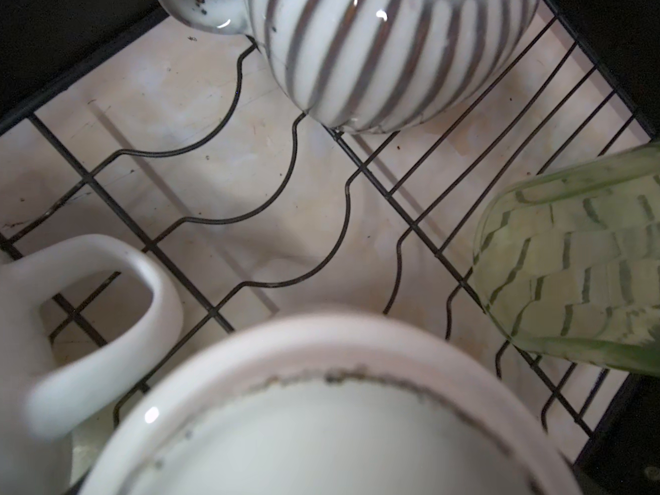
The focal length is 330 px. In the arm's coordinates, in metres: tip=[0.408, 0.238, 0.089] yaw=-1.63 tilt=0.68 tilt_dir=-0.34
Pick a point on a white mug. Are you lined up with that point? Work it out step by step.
White mug: pixel (452, 464)
Going straight down, the gripper lands at: (299, 385)
Gap right in the picture ≈ 0.010 m
Gap up in the picture ≈ 0.009 m, after correcting for the viewing angle (in raw pixels, the point is below the landing spot)
Picture right, in the arm's axes = (cos(yaw), sin(yaw)) = (cos(-1.63), sin(-1.63)) = (-0.059, -0.998)
Picture up, in the arm's axes = (-sin(yaw), cos(yaw)) = (0.998, -0.059)
Move = gap right × picture right + gap up × picture up = 0.010 × (-0.059, -0.998) + 0.009 × (0.998, -0.059) = (0.008, -0.011) m
Target = tip + move = (0.408, 0.238) + (0.008, -0.011) = (0.416, 0.227) m
Distance to move = √(0.008² + (-0.011)²) = 0.014 m
Lined up (within 0.02 m)? 0.014 < 0.02, so yes
